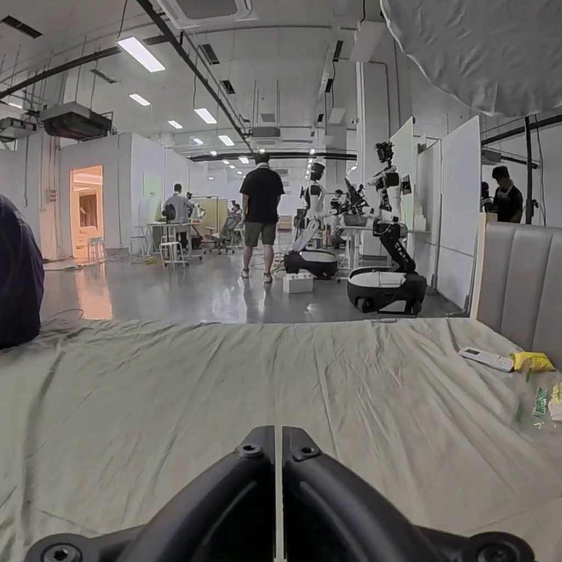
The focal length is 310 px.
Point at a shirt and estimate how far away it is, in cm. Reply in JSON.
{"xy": [264, 188], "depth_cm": 386.0}
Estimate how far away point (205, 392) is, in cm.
59.3
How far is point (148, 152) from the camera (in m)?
6.529
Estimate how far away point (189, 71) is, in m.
5.419
